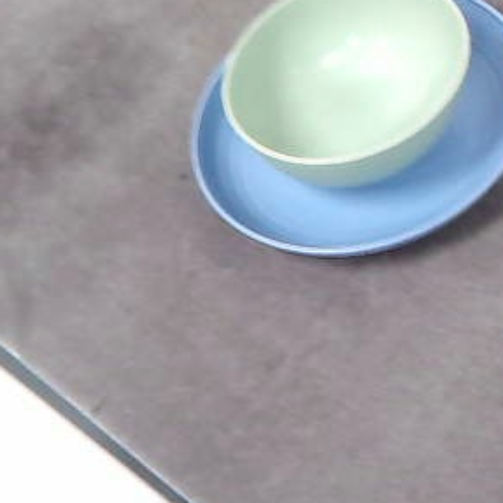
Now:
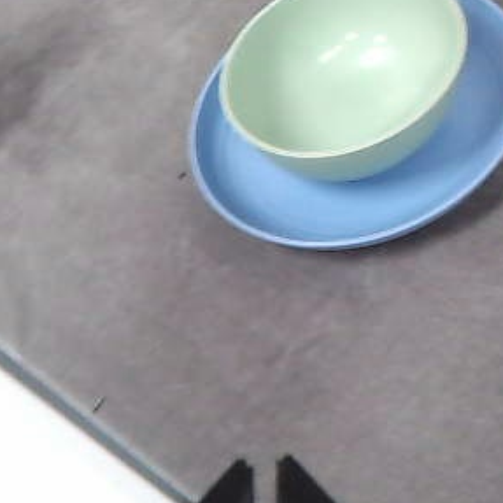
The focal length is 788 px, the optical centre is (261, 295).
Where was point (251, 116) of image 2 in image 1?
[252, 120]
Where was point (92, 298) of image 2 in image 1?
[92, 300]
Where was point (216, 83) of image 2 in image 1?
[218, 85]
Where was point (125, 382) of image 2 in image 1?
[125, 385]
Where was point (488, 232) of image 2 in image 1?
[490, 242]
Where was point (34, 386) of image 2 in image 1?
[33, 387]
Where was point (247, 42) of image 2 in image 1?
[253, 46]
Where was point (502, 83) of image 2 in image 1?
out of view
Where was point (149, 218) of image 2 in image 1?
[151, 219]
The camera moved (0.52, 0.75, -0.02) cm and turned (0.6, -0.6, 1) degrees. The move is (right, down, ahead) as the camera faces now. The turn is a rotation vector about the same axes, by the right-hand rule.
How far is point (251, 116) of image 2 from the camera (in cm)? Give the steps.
In image 1: (252, 120)
Lens distortion: small
With the camera's turn undone = (252, 120) rotated by (-0.6, 0.6, -1) degrees = (257, 129)
Disparity in y = 129 - 116 = 13 px
Pixels from centre = 129 - 295 = -166 px
Depth = (focal length × move down - pixels from centre × move ahead) / disparity = (788 × 0.75 - (-166) × (-0.02)) / 13 = (591 - 3.32) / 13 = 587.68 / 13 = 45.2 cm
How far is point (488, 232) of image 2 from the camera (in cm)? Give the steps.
In image 1: (490, 242)
Lens distortion: small
With the camera's turn undone = (490, 242) rotated by (-0.6, 0.6, -1) degrees = (498, 246)
Disparity in y = 246 - 232 = 14 px
Pixels from centre = 246 - 295 = -49 px
Depth = (focal length × move down - pixels from centre × move ahead) / disparity = (788 × 0.75 - (-49) × (-0.02)) / 14 = (591 - 0.98) / 14 = 590.02 / 14 = 42.1 cm
